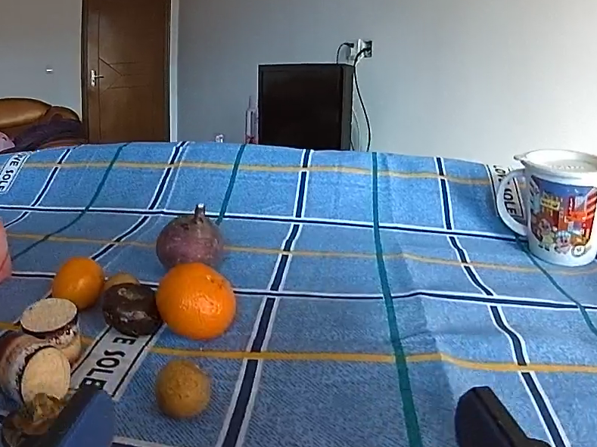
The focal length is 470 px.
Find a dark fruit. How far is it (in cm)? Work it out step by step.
Location: (191, 237)
Edges: (161, 262), (218, 229)
Apparent size = sqrt((218 - 161)^2 + (262 - 229)^2) = 66 px
Physical size ≈ 4.8 cm
Depth = focal length * physical size / apparent size = 470 * 4.8 / 66 = 34.2 cm
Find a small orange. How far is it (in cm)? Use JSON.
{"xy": [81, 277], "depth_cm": 28.6}
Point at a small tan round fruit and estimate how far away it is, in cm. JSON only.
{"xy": [182, 387], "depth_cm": 19.3}
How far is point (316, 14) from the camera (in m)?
2.010
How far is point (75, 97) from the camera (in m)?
3.927
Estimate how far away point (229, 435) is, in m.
0.193
